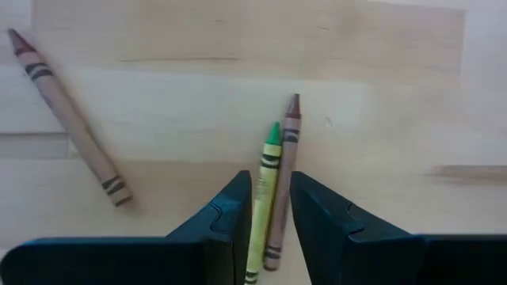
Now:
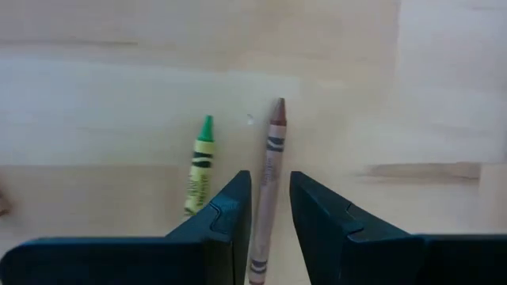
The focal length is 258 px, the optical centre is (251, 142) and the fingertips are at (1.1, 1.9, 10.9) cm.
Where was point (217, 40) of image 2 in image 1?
[301, 53]
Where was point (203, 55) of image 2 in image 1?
[288, 66]
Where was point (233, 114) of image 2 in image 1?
[313, 117]
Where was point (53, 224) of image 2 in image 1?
[163, 212]
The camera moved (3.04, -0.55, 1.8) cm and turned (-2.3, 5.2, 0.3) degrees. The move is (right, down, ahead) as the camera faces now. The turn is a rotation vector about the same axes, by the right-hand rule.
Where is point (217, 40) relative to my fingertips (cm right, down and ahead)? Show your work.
In image 1: (301, 53)
Lens distortion: small
Corrected for the turn = (301, 53) rotated by (2.3, -5.2, -0.3) degrees = (277, 42)
Disparity in x = 277 − 217 = 60 px
Pixels from centre = 277 − 251 = 26 px
Depth = (focal length × move right − pixels from centre × move ahead) / disparity = (258 × 3.04 − 26 × 1.8) / 60 = (784.32 − 46.8) / 60 = 737.52 / 60 = 12.3 cm
Right of the camera = (x − centre x) × depth / focal length = (217 − 251) × 12.3 / 258 = -1.6 cm
Down from the camera = (y − centre y) × depth / focal length = (40 − 142) × 12.3 / 258 = -4.9 cm
From the fingertips = (right, down, depth) − fingertips = (-1.6, -4.9, 12.3) − (1.1, 1.9, 10.9) = (-2.7, -6.8, 1.4) cm
If I closed now, would that point be between the fingertips? no
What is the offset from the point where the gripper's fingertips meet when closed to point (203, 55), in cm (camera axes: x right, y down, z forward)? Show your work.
In image 1: (288, 66)
Lens distortion: small
Corrected for the turn = (288, 66) rotated by (2.3, -5.2, -0.3) degrees = (264, 55)
Disparity in x = 264 − 203 = 61 px
Pixels from centre = 264 − 251 = 13 px
Depth = (focal length × move right − pixels from centre × move ahead) / disparity = (258 × 3.04 − 13 × 1.8) / 61 = (784.32 − 23.4) / 61 = 760.92 / 61 = 12.5 cm
Right of the camera = (x − centre x) × depth / focal length = (203 − 251) × 12.5 / 258 = -2.3 cm
Down from the camera = (y − centre y) × depth / focal length = (55 − 142) × 12.5 / 258 = -4.2 cm
From the fingertips = (right, down, depth) − fingertips = (-2.3, -4.2, 12.5) − (1.1, 1.9, 10.9) = (-3.4, -6.1, 1.6) cm
If I closed now, would that point be between the fingertips? no
